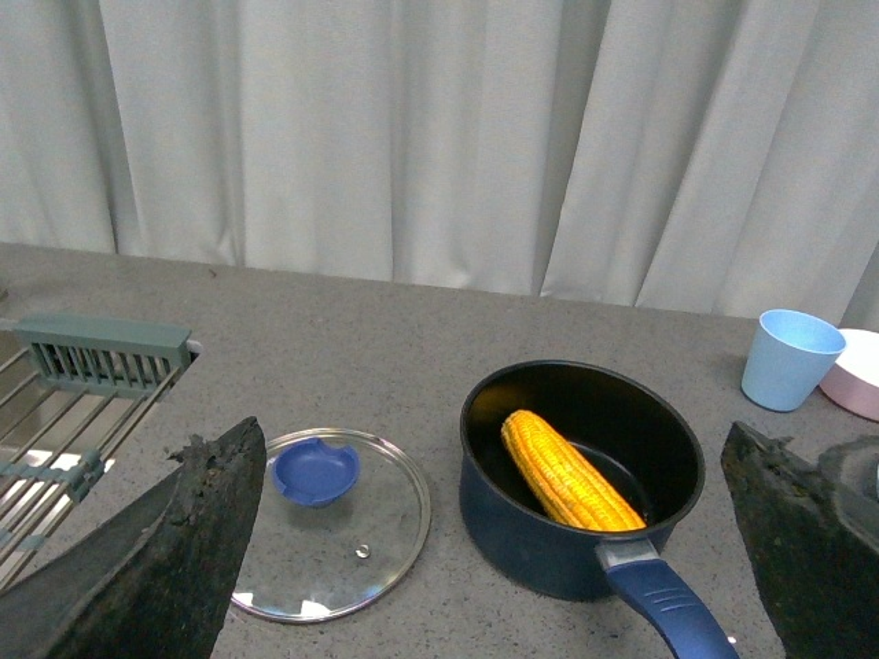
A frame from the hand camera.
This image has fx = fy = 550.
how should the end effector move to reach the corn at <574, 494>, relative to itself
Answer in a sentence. Along the gripper's own axes, the corn at <574, 494> is offset from the fingertips by 8.2 cm right, 21.0 cm down and 18.9 cm forward.
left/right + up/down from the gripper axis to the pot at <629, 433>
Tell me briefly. Go 14.7 cm right and 22.5 cm down.
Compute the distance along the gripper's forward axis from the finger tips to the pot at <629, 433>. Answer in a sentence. The approach-axis offset between the TCP and the pot at <629, 433> is 27.0 cm.
